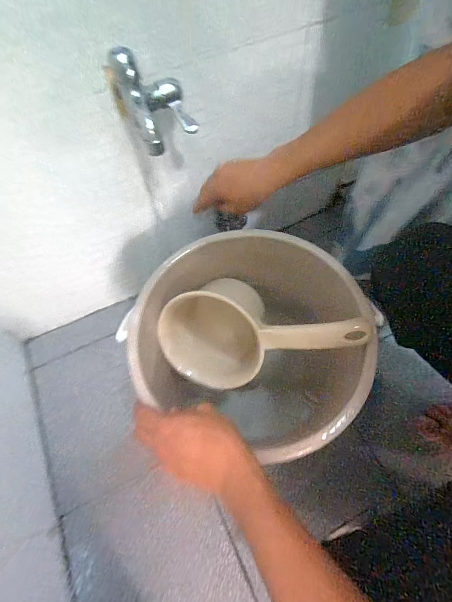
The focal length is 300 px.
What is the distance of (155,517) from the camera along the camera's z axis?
0.53 m

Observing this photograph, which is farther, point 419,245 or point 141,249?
point 141,249

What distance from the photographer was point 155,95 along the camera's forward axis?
0.37m

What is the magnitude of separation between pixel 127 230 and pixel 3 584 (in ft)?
1.87

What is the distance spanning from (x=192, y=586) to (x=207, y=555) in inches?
1.78

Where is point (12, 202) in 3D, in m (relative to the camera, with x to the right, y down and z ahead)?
(-0.311, -0.143, 0.438)

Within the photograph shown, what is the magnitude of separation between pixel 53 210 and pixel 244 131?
0.33m

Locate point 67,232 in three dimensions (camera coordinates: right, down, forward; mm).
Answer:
(-270, -117, 513)

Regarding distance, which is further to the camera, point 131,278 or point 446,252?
point 131,278

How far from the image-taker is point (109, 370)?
639mm

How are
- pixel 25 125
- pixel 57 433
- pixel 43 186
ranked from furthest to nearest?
pixel 57 433 > pixel 43 186 > pixel 25 125

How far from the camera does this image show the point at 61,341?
674 millimetres

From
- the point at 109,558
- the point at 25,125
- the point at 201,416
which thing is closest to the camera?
the point at 201,416

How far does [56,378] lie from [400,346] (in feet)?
2.10

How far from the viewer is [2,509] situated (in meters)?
0.48

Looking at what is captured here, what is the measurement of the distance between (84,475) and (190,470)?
1.251 feet

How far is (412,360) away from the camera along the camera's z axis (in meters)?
0.41

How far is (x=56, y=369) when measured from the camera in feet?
2.09

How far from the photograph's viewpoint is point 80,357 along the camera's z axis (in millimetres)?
650

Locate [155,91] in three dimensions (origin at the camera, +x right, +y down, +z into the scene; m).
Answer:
(-0.086, -0.254, 0.364)

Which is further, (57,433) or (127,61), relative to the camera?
(57,433)

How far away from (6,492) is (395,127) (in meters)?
0.79

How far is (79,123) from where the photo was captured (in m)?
0.40
